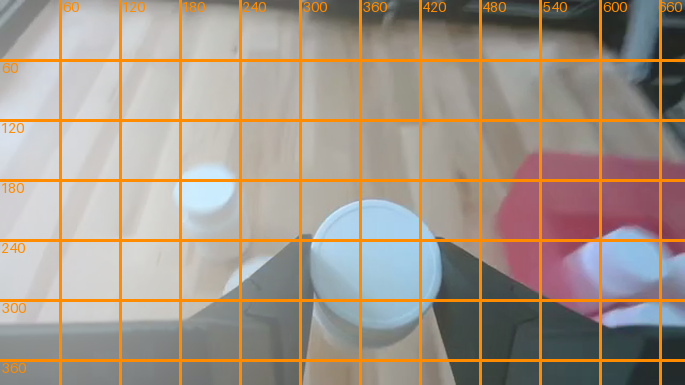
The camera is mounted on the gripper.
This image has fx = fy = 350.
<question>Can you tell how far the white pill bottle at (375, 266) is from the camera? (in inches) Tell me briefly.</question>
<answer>3.6 in from the camera.</answer>
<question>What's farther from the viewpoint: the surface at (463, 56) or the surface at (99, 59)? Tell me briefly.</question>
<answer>I think the surface at (463, 56).</answer>
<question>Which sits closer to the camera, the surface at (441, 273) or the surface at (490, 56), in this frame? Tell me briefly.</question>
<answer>The surface at (441, 273).</answer>
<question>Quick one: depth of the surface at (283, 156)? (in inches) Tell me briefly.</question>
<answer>That's 12.5 in.</answer>
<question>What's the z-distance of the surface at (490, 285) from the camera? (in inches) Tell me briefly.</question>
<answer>Its depth is about 2.9 in.</answer>
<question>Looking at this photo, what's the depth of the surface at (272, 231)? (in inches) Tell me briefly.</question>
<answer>Roughly 10.9 in from the viewpoint.</answer>
